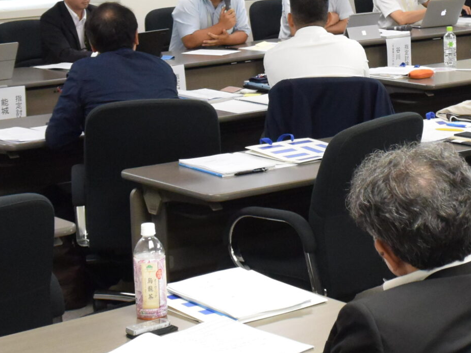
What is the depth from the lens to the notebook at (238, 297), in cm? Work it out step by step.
Edge pixels: (168, 285), (327, 299)
Real span parallel to the image plane ≈ 38.5 cm
Span in pixels = sqrt((327 - 168)^2 + (299 - 285)^2) = 160 px
Focal length ≈ 1380 px
Distance from the camera = focal length * real span / span in pixels = 1380 * 38.5 / 160 = 332.1 cm
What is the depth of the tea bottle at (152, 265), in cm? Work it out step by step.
Edge pixels: (147, 221), (153, 320)
Real span parallel to the image plane ≈ 22.3 cm
Span in pixels = sqrt((153 - 147)^2 + (320 - 221)^2) = 99 px
Distance from the camera = focal length * real span / span in pixels = 1380 * 22.3 / 99 = 310.8 cm
